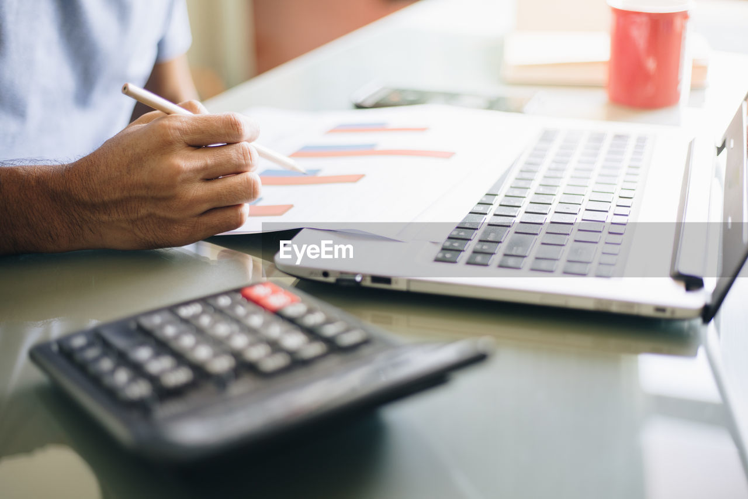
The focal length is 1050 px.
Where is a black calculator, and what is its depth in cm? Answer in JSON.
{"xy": [236, 371], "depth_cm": 47.7}
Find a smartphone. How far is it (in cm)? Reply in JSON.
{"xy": [436, 97], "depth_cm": 90.2}
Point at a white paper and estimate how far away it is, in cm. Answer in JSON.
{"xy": [379, 168], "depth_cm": 69.9}
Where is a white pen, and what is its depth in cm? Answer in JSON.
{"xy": [180, 110], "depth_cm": 65.4}
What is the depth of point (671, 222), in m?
0.609
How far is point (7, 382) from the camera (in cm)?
52.4
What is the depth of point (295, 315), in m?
0.512
